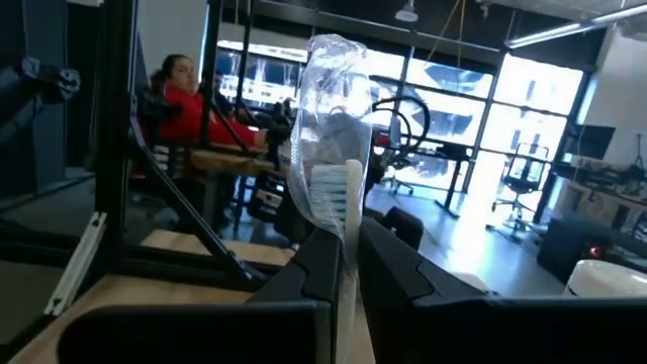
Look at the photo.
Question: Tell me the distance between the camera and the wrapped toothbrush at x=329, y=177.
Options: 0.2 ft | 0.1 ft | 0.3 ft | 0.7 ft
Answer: 0.3 ft

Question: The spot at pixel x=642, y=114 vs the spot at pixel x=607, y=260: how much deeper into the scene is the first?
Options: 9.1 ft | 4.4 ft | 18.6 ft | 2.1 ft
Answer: 2.1 ft

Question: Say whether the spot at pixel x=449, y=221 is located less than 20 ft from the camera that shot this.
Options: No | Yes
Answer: Yes

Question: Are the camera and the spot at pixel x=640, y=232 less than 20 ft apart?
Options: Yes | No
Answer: Yes

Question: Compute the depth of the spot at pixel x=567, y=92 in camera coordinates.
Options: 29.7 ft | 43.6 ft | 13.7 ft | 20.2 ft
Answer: 13.7 ft

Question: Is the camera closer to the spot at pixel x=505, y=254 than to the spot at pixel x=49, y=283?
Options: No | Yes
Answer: No

